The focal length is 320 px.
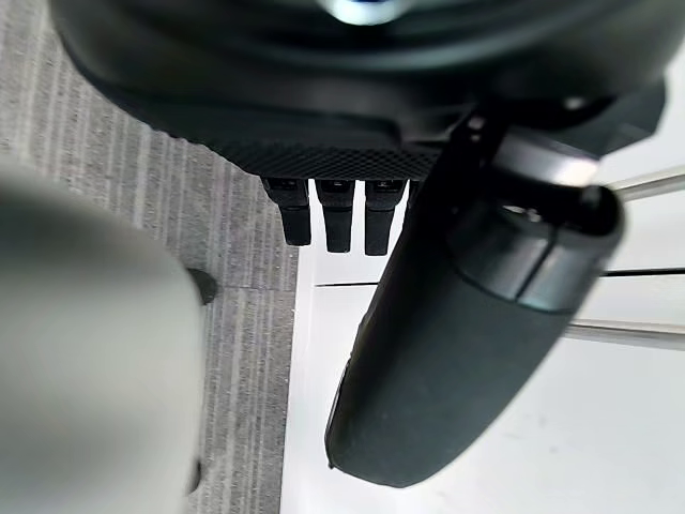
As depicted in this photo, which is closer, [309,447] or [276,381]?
[309,447]

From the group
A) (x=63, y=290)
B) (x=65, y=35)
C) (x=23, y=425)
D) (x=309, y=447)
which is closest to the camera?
(x=65, y=35)

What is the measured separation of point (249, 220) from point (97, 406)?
563 mm

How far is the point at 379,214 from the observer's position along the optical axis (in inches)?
5.56

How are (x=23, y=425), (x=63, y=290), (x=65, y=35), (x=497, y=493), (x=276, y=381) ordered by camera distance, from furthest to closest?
(x=276, y=381) > (x=497, y=493) > (x=63, y=290) > (x=23, y=425) > (x=65, y=35)

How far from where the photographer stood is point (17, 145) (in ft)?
1.548

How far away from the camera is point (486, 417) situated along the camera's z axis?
0.212 feet

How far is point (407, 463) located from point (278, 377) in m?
0.618

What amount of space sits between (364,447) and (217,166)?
647 mm

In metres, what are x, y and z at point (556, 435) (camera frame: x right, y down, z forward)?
(0.117, 0.098, 0.190)

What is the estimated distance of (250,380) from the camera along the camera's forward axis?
24.19 inches

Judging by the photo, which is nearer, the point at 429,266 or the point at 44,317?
the point at 429,266

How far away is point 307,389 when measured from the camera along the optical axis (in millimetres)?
556

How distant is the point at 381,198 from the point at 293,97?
79 millimetres

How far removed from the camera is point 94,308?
0.393ft

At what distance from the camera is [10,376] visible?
83 mm

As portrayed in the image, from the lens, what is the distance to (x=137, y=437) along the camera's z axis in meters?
0.121

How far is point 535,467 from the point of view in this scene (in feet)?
0.652

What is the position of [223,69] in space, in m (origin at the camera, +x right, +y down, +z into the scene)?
(-0.019, -0.028, 0.045)

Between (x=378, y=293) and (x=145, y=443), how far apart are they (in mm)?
125

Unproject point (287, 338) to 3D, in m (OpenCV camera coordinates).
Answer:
(-0.148, 0.139, 0.655)

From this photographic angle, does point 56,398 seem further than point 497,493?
No

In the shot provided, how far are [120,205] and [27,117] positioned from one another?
0.178 meters
